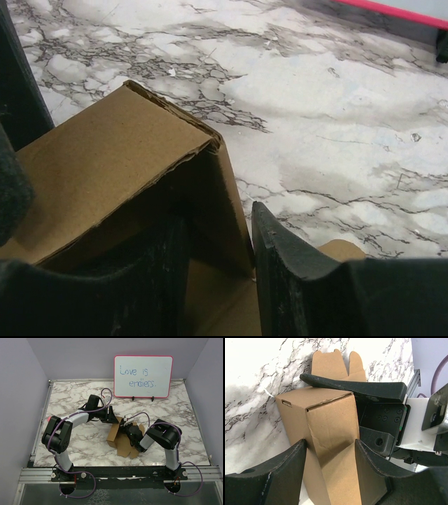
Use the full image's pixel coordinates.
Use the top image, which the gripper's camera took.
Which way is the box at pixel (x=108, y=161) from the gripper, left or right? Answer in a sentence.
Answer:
Horizontally, the box at pixel (x=108, y=161) is offset from the gripper to the left.
